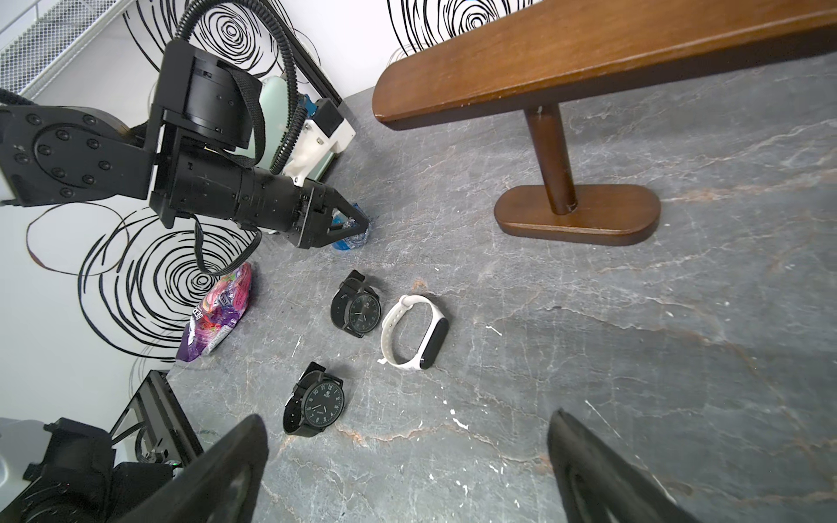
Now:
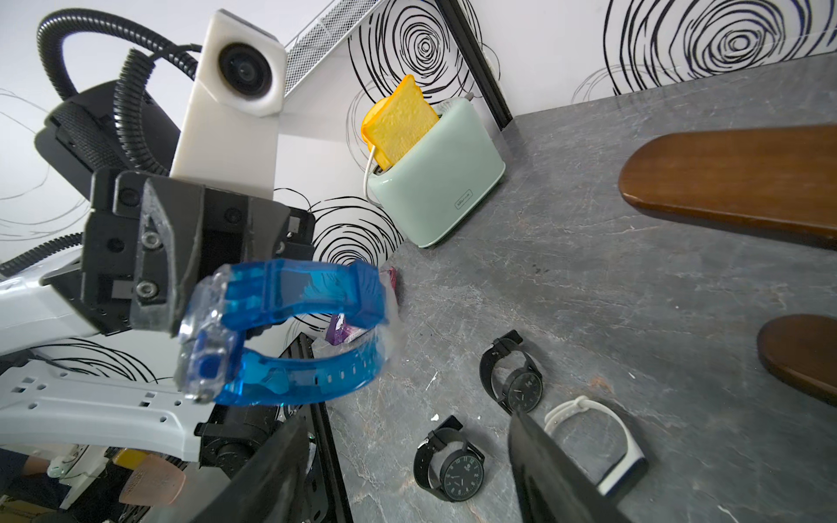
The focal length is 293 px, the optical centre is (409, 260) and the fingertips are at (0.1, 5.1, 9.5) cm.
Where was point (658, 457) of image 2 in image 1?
[454, 315]
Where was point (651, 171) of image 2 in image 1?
[386, 92]
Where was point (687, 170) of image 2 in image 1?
[403, 85]
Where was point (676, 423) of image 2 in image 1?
[462, 288]
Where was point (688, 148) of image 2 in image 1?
[403, 70]
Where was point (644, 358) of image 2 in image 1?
[443, 254]
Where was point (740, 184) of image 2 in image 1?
[424, 87]
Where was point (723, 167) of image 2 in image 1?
[417, 78]
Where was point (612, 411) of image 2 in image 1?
[425, 298]
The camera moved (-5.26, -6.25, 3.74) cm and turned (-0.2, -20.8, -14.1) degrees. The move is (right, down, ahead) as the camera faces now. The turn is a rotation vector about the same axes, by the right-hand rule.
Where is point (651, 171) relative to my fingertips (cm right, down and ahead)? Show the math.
Match in image 1: (386, 92)
Lens distortion: small
Corrected for the turn = (386, 92) rotated by (0.2, 20.8, 14.1) degrees = (540, 93)
Disparity in x = 540 − 651 = -111 px
Pixels from centre = 540 − 409 = 131 px
Depth = (focal length × move right − pixels from centre × move ahead) / disparity = (293 × (-5.26) − 131 × 3.74) / (-111) = (-1541.18 − 489.94) / (-111) = -2031.12 / (-111) = 18.3 cm
Right of the camera ≈ 15.2 cm
Down from the camera ≈ -5.2 cm
Offset = (right, down, depth) − fingertips = (15.2, -5.2, 18.3) − (0.1, 5.1, 9.5) = (15.1, -10.3, 8.8) cm
Would the fingertips close on that exact spot? no
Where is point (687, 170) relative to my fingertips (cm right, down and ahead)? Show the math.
Match in image 1: (403, 85)
Lens distortion: small
Corrected for the turn = (403, 85) rotated by (0.2, 20.8, 14.1) degrees = (561, 86)
Disparity in x = 561 − 687 = -126 px
Pixels from centre = 561 − 409 = 152 px
Depth = (focal length × move right − pixels from centre × move ahead) / disparity = (293 × (-5.26) − 152 × 3.74) / (-126) = (-1541.18 − 568.48) / (-126) = -2109.66 / (-126) = 16.7 cm
Right of the camera ≈ 15.9 cm
Down from the camera ≈ -4.8 cm
Offset = (right, down, depth) − fingertips = (15.9, -4.8, 16.7) − (0.1, 5.1, 9.5) = (15.8, -9.9, 7.2) cm
Would the fingertips close on that exact spot? no
